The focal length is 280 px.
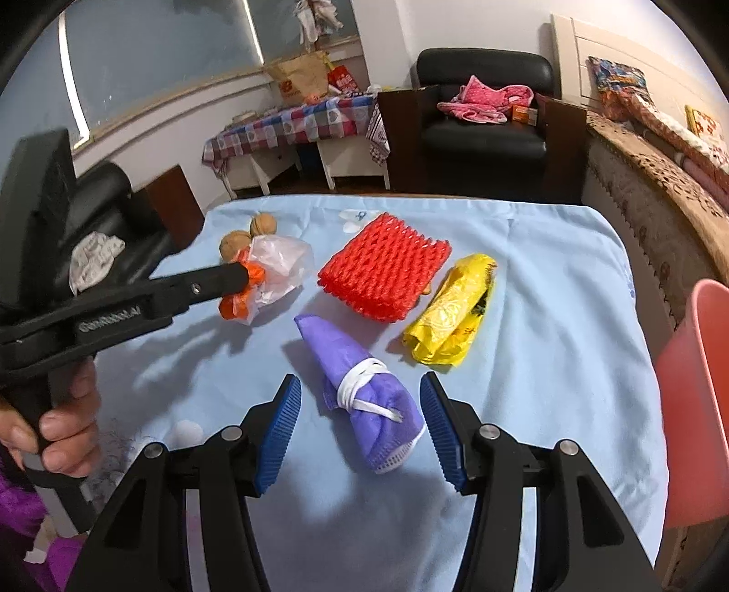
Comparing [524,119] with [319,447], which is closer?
[319,447]

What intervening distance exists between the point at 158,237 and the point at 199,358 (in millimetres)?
979

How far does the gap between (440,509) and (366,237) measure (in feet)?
0.57

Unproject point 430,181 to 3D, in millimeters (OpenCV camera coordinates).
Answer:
(322, -606, 1201)

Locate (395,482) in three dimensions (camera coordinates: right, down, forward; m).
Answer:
(0.017, 0.088, 0.122)

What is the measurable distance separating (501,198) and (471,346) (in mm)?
1197

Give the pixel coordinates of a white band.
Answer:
(348, 388)

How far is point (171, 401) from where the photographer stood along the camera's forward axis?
0.578 ft

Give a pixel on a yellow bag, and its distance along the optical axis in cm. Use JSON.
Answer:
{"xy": [451, 314], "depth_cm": 16.3}

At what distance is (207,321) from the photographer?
23.0 centimetres

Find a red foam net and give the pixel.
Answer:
[385, 273]

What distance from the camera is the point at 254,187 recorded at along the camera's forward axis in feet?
5.98

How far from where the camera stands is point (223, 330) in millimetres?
218

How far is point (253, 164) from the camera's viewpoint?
1.57 m

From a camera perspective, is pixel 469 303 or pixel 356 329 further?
pixel 356 329

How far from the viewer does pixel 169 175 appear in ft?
2.58

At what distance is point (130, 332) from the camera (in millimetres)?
80

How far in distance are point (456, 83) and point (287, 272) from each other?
163.7 cm

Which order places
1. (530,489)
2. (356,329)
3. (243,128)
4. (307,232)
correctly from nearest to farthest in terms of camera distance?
(530,489)
(356,329)
(307,232)
(243,128)

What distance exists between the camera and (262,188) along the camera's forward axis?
1.70 metres
